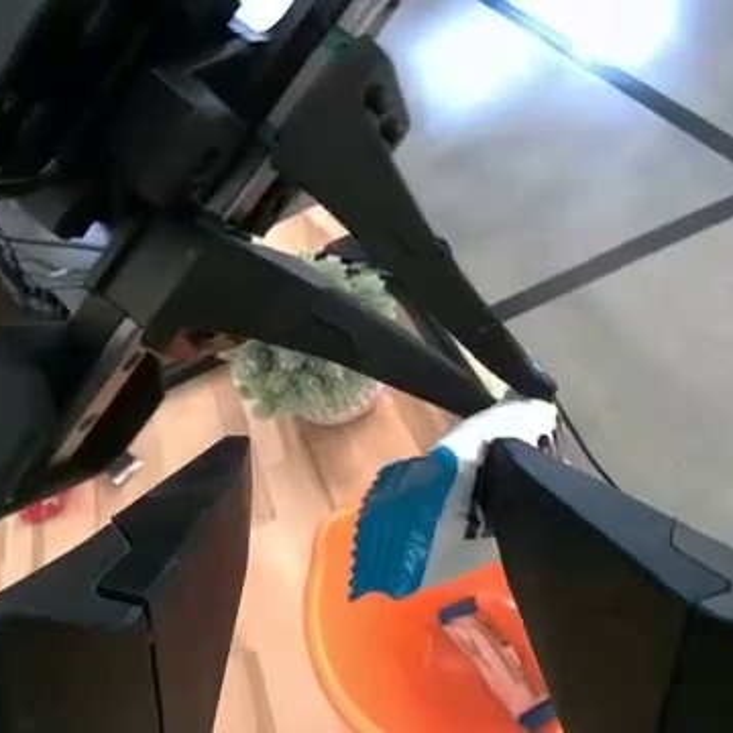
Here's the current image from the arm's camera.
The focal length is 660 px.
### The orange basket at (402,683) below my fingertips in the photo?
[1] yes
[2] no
[1]

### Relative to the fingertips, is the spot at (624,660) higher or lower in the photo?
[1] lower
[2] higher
[1]

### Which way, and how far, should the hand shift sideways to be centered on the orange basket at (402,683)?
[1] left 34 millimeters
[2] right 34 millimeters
[2]

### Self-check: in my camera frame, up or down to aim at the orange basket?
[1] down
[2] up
[1]

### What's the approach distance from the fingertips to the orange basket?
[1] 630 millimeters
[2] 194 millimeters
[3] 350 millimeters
[2]

